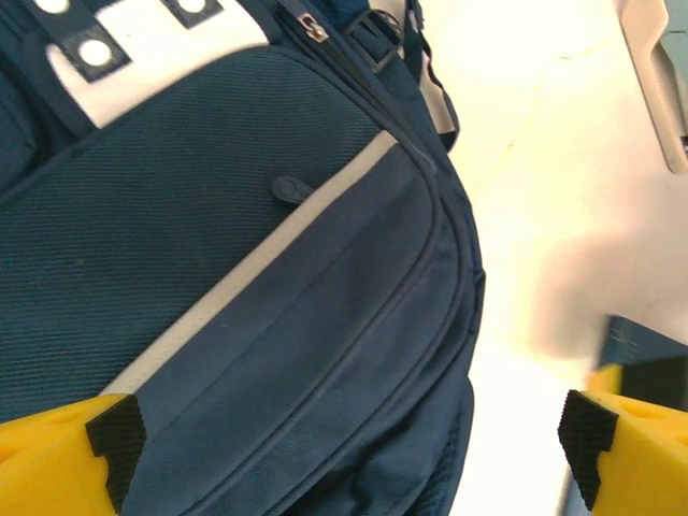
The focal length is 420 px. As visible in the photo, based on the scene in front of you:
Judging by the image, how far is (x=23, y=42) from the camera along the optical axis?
20.8 centimetres

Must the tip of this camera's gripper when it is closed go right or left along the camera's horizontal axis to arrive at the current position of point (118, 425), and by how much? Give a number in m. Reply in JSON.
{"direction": "left", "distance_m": 0.048}

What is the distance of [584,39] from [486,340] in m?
0.268

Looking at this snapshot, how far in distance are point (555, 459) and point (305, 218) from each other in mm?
246

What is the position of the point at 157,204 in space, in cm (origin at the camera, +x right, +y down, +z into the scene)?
(-8.5, -2.4, 19.1)

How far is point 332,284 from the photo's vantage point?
0.650ft

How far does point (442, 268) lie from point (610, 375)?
0.120 meters

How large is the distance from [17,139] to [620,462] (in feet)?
0.833

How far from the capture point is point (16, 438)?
7.2cm

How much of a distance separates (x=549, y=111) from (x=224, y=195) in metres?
0.272

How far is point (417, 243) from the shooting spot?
8.28 inches

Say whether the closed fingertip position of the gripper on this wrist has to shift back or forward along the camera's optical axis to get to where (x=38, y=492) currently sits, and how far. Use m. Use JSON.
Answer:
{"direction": "back", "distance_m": 0.028}

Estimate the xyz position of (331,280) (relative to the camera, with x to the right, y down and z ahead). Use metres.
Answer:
(-0.006, 0.011, 0.198)

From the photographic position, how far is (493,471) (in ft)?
0.923

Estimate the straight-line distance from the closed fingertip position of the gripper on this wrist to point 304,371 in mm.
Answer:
98

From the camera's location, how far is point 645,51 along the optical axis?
350mm

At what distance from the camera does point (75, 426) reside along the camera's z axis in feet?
0.246

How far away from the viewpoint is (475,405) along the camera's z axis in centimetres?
28.6

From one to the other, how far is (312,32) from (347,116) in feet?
0.208

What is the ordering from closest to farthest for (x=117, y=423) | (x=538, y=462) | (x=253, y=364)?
(x=117, y=423) → (x=253, y=364) → (x=538, y=462)

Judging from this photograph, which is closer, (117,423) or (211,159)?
(117,423)

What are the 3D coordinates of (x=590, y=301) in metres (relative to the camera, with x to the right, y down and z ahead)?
(0.185, 0.033, 0.316)

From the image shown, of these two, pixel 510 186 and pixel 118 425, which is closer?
pixel 118 425

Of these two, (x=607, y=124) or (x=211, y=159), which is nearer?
(x=211, y=159)

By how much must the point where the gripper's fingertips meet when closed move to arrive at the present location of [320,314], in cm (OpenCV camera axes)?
(-1.2, -0.9, 10.1)

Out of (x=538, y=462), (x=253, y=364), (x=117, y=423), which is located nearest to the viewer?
(x=117, y=423)

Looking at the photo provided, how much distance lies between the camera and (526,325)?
0.302 m
